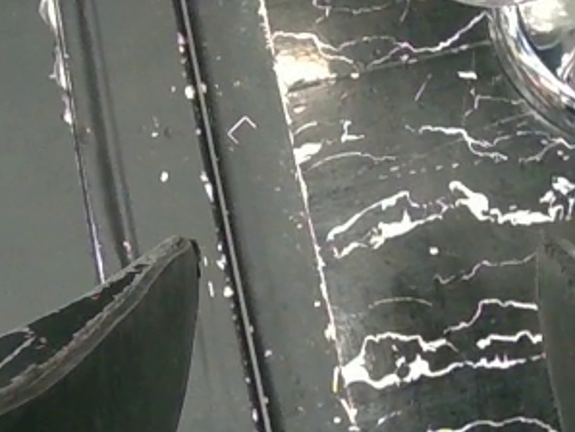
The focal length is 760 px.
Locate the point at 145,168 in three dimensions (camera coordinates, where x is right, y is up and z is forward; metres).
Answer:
(-0.068, 0.024, 0.378)

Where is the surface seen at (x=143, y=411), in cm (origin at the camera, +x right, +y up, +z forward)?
(-2.0, -2.8, 11.5)

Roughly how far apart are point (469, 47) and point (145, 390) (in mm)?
287

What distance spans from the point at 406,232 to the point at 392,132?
0.05 meters

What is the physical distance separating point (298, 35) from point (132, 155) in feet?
0.33

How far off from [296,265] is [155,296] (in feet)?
0.81

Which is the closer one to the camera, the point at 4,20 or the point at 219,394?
the point at 219,394

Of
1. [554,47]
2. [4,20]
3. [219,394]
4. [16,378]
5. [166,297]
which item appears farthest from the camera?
[4,20]

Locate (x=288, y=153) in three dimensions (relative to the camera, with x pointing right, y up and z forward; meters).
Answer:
(0.001, 0.031, 0.373)

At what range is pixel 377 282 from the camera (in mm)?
354

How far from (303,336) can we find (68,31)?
0.19 meters

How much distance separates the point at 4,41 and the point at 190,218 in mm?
133

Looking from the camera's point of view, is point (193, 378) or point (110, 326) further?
point (193, 378)

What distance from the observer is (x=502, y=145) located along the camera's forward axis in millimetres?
350

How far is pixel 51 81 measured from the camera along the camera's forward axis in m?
0.39

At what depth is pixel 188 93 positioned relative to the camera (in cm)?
38.0

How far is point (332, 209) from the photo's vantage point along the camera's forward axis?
14.23 inches

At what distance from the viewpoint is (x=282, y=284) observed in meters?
0.37

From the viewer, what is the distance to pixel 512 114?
13.82 inches

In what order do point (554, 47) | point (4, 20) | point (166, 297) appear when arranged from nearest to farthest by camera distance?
point (166, 297) → point (554, 47) → point (4, 20)

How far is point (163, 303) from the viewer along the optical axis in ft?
0.41

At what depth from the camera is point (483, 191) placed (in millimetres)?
350

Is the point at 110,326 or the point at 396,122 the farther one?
the point at 396,122
